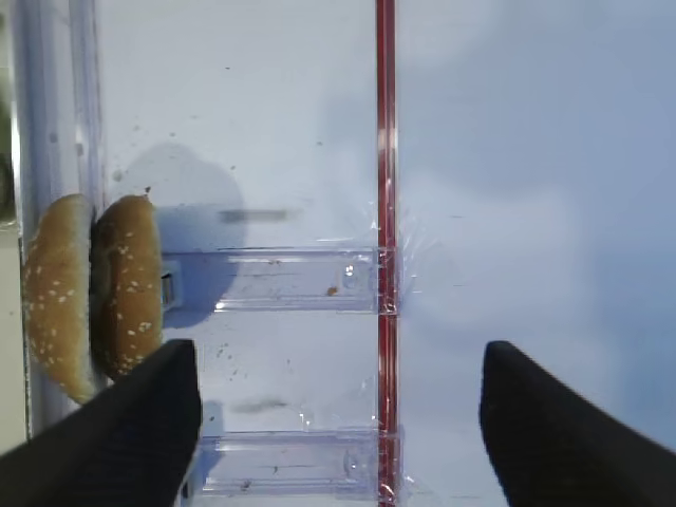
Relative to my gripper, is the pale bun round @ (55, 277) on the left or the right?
left
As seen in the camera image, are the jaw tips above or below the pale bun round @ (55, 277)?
below
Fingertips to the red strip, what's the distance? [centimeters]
19.0 centimeters
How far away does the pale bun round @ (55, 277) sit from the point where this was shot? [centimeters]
19.6 centimeters
